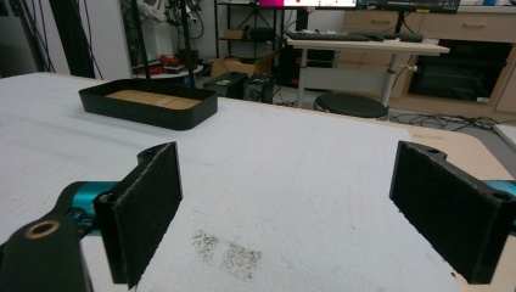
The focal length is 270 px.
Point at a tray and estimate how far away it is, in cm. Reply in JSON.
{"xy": [162, 112], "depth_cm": 34.9}
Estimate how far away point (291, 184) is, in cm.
25.3
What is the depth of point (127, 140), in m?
0.324
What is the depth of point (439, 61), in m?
2.127
